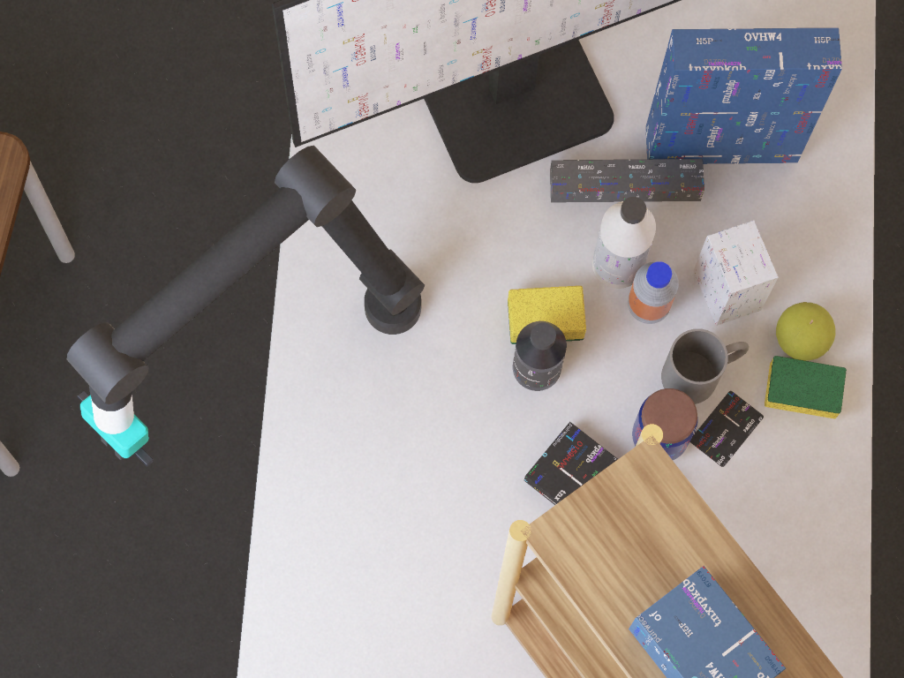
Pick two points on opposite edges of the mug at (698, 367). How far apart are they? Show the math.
Real size ~ 8.1 cm
Endpoints: (686, 393), (716, 335)
Apparent size = sqrt((716 - 686)**2 + (393 - 335)**2) = 65 px
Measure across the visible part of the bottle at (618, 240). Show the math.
Real size ~ 6.3 cm
Endpoints: (598, 235), (649, 249)
Apparent size = sqrt((649 - 598)**2 + (249 - 235)**2) = 53 px
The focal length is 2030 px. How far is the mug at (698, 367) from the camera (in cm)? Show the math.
Depth = focal length * real size / apparent size = 2030 * 8.1 / 65 = 253.0 cm
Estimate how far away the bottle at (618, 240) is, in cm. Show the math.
Depth = focal length * real size / apparent size = 2030 * 6.3 / 53 = 241.3 cm
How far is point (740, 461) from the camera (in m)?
2.52
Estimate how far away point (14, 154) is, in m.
3.02
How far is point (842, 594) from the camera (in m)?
2.47
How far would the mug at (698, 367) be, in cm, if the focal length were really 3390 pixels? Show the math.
Depth = focal length * real size / apparent size = 3390 * 8.1 / 65 = 422.4 cm
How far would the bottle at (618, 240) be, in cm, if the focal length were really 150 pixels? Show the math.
Depth = focal length * real size / apparent size = 150 * 6.3 / 53 = 17.8 cm
